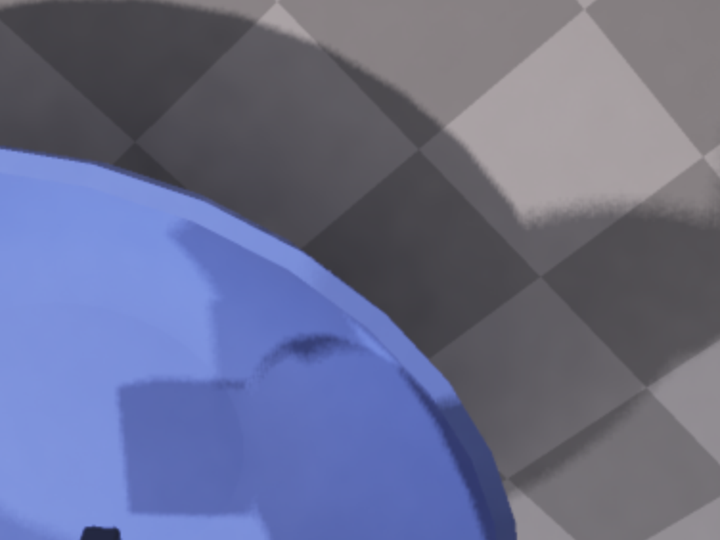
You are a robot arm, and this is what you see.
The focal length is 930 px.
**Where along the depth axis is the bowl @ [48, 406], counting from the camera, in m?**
0.173

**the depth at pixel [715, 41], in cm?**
14.8

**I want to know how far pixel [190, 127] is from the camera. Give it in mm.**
151

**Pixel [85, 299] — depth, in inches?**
6.4

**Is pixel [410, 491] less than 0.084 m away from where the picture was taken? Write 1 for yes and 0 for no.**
0

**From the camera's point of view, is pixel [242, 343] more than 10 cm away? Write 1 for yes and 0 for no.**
1

